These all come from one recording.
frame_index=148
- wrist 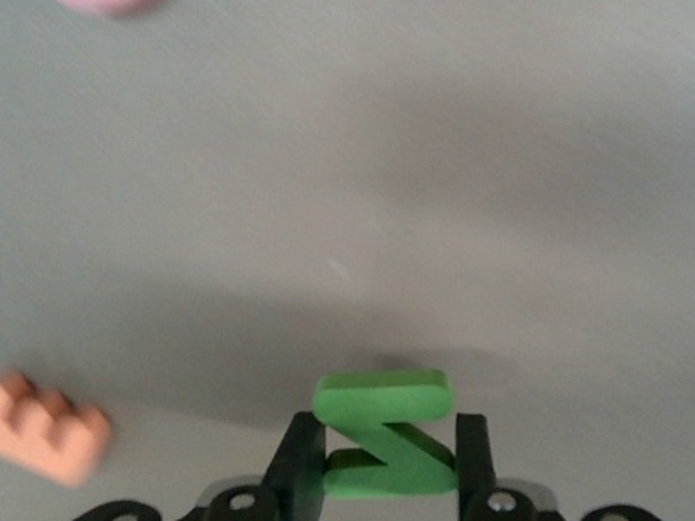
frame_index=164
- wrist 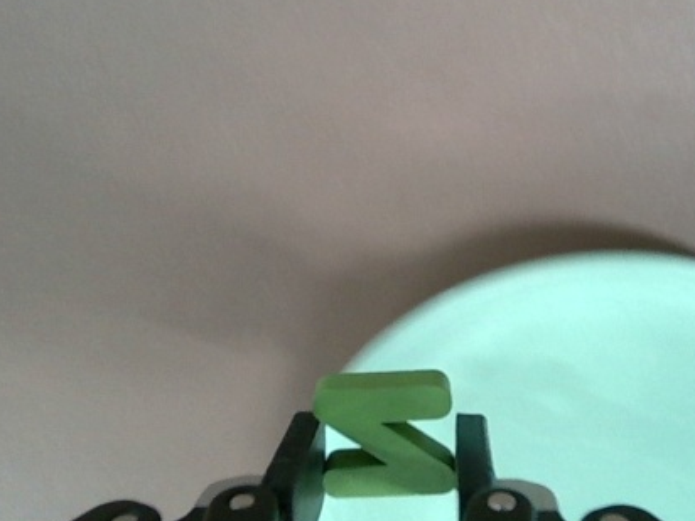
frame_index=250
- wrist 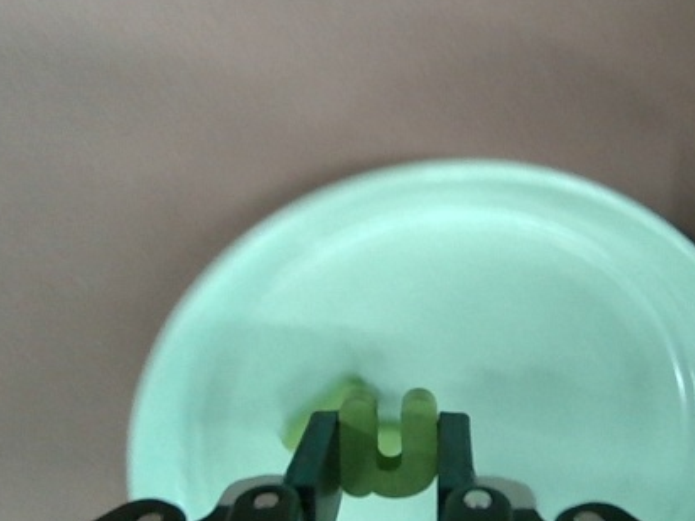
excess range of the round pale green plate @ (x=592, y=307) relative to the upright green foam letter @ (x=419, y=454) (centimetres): 4.9
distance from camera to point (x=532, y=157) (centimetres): 19.7
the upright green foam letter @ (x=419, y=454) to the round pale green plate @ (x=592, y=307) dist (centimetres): 8.4
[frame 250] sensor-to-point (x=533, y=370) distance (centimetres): 21.0
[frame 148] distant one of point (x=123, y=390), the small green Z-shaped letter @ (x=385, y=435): point (x=123, y=390)
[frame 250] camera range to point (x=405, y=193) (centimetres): 18.0
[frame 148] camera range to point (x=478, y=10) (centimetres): 14.5
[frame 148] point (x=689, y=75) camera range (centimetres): 14.4
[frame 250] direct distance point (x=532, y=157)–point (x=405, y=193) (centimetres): 4.6
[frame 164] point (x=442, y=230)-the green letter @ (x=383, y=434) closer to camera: green letter @ (x=383, y=434)
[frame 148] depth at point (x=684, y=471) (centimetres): 17.9
